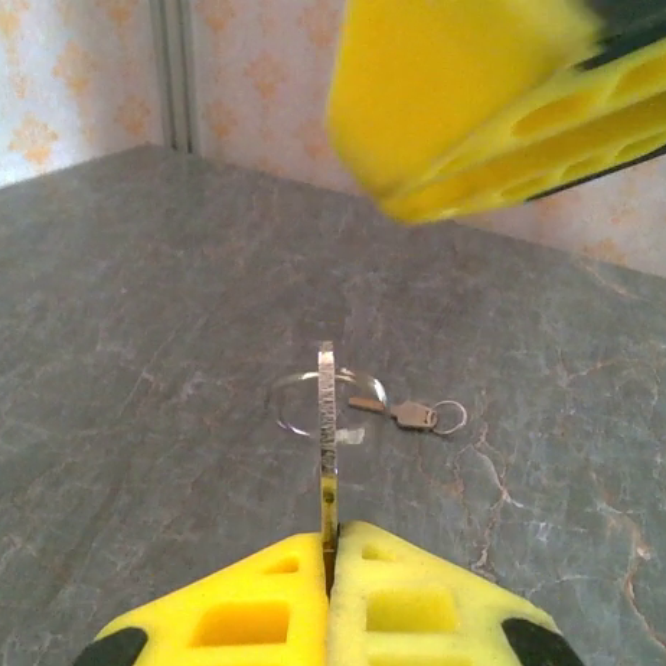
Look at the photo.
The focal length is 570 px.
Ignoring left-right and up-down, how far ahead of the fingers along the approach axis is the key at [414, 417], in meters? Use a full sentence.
To be level with the key at [414, 417], the gripper must still advance 0.211m.
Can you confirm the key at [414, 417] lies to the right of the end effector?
Yep.
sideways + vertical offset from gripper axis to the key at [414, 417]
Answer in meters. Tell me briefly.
The gripper should go 0.044m right and 0.109m down.
